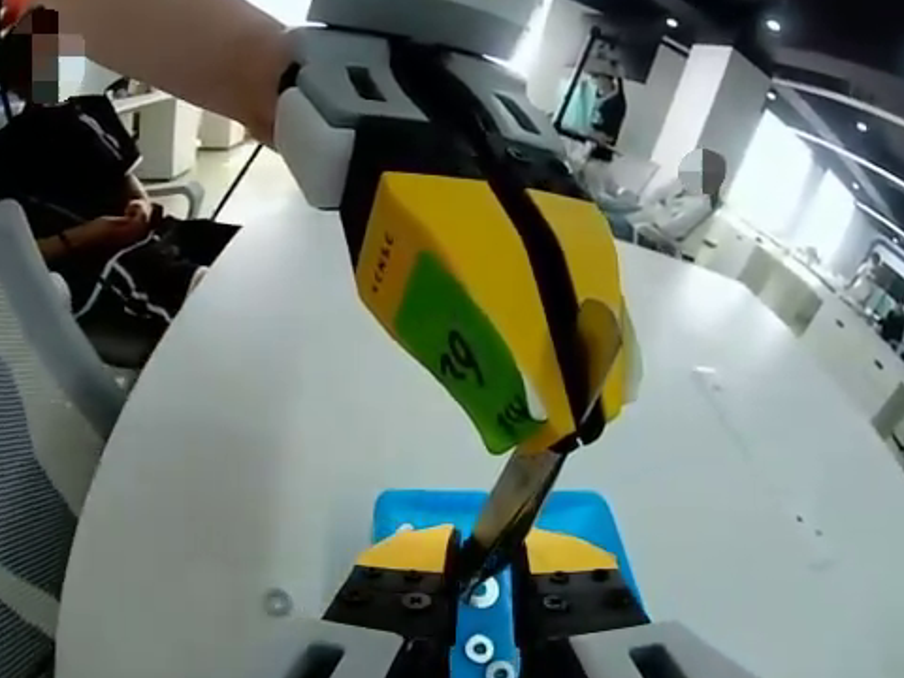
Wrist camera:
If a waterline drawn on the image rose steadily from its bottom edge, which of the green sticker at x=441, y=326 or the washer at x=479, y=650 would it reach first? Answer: The washer
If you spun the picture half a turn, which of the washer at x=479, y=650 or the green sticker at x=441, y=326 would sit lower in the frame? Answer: The green sticker
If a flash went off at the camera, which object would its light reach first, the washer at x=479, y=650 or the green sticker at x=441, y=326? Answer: The green sticker
